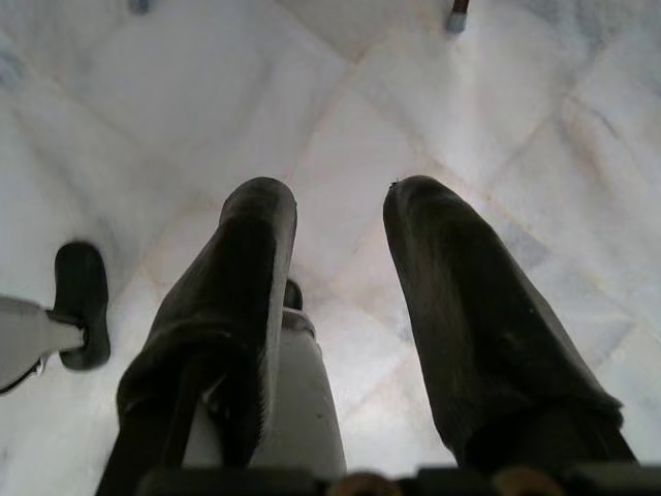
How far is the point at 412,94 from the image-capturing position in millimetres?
604

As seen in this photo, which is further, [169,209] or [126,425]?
[169,209]

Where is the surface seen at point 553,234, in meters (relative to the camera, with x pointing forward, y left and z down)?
(0.621, -0.340, -0.016)

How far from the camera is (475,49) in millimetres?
600

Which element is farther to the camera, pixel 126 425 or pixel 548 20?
pixel 548 20

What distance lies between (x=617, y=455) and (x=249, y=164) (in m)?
0.59

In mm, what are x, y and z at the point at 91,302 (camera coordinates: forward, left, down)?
(584, 335, 82)

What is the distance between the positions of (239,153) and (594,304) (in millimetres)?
583

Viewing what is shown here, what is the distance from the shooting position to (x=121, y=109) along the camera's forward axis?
0.60 m

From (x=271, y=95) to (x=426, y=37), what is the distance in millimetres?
241

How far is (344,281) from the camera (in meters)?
0.62

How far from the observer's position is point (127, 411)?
71 millimetres

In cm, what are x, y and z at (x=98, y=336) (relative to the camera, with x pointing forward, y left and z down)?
(59.2, 32.9, 13.2)

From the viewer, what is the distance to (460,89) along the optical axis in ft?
1.98

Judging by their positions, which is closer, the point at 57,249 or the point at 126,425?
the point at 126,425

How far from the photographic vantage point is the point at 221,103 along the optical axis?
23.70 inches

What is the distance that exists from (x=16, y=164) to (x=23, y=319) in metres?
0.30

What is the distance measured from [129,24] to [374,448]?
726mm

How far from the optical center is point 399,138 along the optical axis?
1.996 ft

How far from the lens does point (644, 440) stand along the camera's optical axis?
2.085ft

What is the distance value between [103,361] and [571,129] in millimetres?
778
